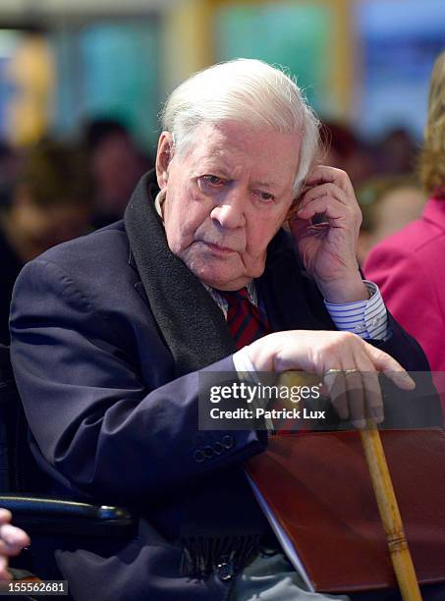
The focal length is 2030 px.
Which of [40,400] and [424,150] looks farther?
[424,150]

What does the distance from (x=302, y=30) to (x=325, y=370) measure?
15.3m

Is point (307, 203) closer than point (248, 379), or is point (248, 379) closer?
point (248, 379)

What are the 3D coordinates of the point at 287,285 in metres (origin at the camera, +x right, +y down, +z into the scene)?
(0.18, -0.04, 5.57)

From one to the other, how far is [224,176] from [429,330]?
4.55ft

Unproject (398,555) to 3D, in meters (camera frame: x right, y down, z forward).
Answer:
(0.38, 0.55, 4.41)

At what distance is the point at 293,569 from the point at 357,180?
30.9 ft

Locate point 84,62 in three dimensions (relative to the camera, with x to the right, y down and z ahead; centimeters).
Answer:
(-147, -254, 2174)

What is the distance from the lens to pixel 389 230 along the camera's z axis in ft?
27.9

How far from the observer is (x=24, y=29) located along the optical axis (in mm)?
18468

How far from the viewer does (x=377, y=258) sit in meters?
6.48

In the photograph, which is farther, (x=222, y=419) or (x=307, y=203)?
(x=307, y=203)

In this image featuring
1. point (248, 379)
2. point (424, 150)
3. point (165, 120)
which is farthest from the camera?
point (424, 150)

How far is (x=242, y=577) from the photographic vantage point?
4473mm

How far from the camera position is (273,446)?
4.61m

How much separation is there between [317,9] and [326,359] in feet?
50.1

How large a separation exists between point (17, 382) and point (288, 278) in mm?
1065

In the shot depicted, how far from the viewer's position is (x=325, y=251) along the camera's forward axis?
5.61 metres

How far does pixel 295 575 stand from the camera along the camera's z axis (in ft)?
14.6

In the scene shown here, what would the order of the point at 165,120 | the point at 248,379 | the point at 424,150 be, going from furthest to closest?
the point at 424,150
the point at 165,120
the point at 248,379

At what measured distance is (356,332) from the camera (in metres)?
5.50

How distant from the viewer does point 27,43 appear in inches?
730

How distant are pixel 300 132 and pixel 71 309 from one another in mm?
796
